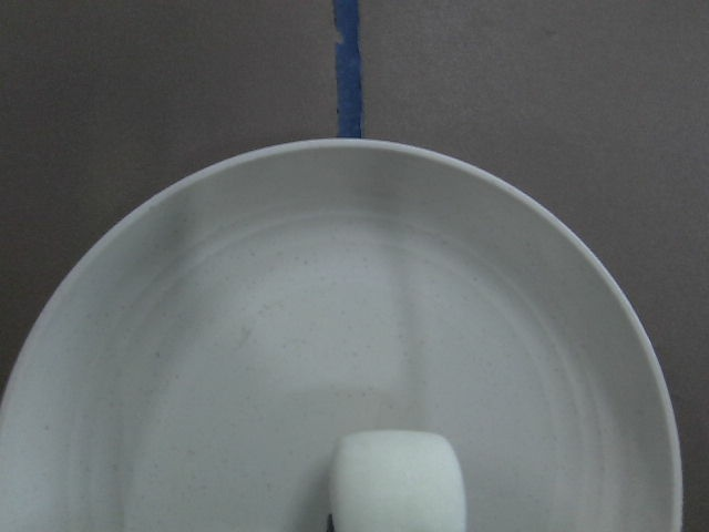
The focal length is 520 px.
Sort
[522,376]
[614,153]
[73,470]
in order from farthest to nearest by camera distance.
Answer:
[614,153] > [522,376] > [73,470]

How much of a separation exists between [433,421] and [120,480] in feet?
0.340

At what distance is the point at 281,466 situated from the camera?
0.560 feet

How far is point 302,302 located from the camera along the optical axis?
0.178 m

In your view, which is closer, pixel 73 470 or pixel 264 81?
pixel 73 470

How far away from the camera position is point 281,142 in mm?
190

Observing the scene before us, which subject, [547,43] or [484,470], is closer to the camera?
[484,470]

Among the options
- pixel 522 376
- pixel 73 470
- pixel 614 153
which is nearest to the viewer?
pixel 73 470

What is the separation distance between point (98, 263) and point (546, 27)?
0.187 meters

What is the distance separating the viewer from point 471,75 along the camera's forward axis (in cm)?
19.9

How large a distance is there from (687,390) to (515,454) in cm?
7.2

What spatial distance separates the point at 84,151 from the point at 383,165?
0.107 metres

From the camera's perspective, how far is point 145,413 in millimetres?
168

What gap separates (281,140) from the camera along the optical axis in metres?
0.190

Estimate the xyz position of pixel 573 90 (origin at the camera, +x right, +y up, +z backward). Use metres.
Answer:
(0.086, 0.070, -0.202)

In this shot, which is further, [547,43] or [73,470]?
[547,43]

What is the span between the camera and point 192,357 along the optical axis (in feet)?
0.565

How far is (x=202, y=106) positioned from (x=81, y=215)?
5.7cm

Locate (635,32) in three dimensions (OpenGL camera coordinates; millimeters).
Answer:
(114, 96, -208)

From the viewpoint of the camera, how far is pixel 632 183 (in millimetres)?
199

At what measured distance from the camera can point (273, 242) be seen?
177 millimetres

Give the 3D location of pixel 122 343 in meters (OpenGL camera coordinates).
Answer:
(-0.075, -0.024, -0.166)

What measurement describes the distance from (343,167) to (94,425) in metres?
0.114
